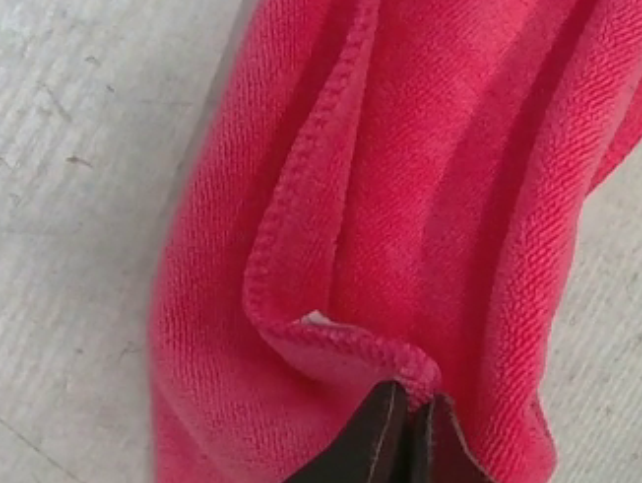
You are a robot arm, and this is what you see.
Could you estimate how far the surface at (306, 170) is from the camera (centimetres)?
18.7 centimetres.

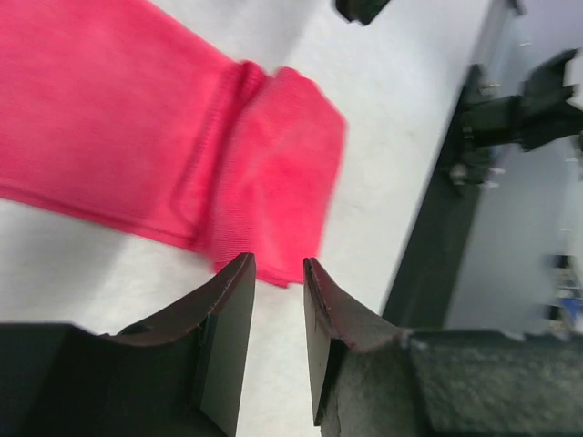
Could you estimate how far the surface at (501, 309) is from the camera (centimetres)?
58.9 centimetres.

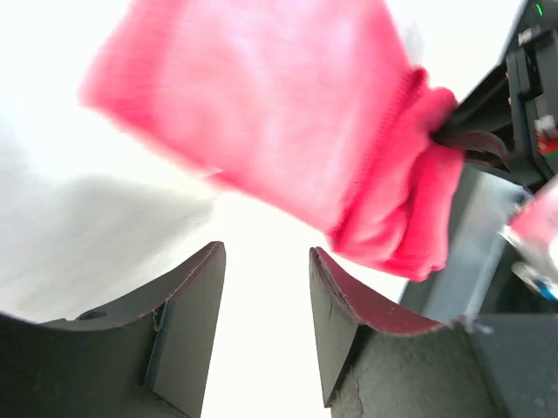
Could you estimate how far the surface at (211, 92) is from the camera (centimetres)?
14.8 centimetres.

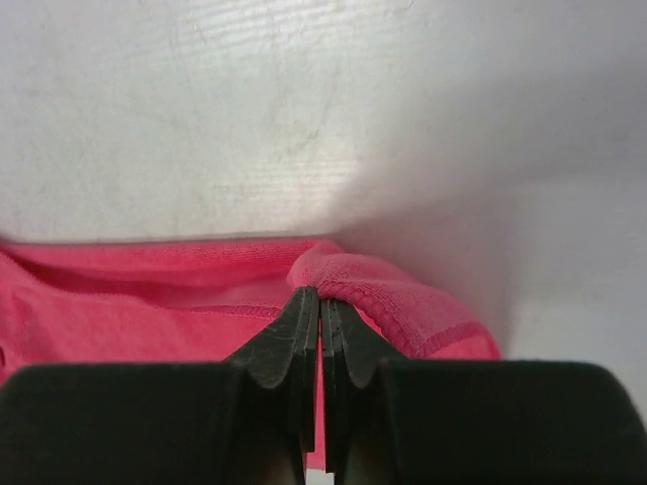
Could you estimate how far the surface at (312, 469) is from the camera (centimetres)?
31.9 centimetres.

